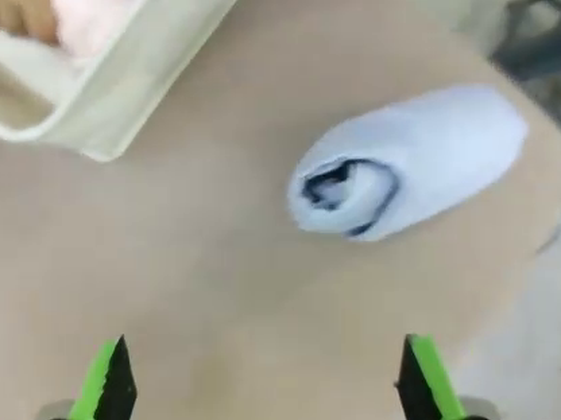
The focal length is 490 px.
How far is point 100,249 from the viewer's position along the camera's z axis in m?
0.379

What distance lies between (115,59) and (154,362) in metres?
0.251

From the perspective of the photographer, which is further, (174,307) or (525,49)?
(525,49)

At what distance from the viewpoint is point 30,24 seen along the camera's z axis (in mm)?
289

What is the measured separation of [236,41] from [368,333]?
26.1 cm

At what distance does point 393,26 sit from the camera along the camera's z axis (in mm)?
380

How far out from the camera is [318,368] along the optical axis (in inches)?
15.40

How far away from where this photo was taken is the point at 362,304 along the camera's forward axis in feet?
1.277

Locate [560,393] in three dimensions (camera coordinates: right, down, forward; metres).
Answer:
(0.944, 0.609, 1.369)

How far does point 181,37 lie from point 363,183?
0.632ft

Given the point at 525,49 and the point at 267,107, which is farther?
the point at 525,49

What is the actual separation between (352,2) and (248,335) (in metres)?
0.288

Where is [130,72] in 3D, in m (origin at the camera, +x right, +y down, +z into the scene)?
(-0.091, -0.085, 0.282)

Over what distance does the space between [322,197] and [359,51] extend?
8.83 inches

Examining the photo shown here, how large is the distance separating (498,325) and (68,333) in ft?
4.256

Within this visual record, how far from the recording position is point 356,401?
39.4 cm

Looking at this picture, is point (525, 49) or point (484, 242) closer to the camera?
point (484, 242)

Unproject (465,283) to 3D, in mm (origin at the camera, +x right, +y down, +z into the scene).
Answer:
(158, 62, 392)

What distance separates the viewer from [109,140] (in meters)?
0.330

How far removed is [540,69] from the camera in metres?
1.061

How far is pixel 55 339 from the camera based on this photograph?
38.2cm
